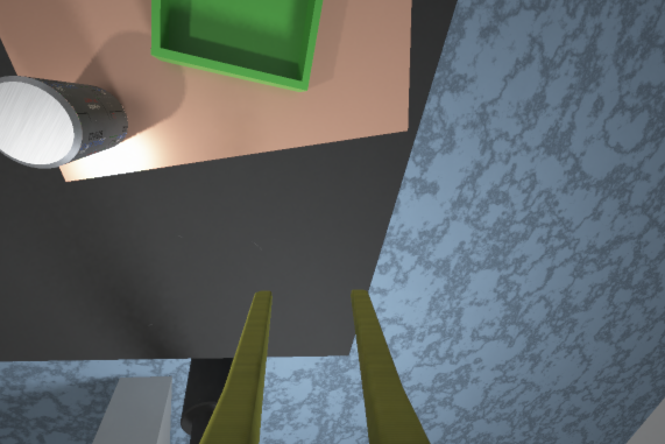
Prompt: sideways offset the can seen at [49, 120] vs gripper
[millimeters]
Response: left 195

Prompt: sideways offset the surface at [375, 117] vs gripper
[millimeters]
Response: right 90

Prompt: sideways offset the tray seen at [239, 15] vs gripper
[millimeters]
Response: left 74

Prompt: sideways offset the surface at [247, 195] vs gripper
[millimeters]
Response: left 81

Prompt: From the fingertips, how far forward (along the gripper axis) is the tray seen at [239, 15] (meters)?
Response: 0.324

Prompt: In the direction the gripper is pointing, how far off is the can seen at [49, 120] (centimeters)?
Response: 15.6

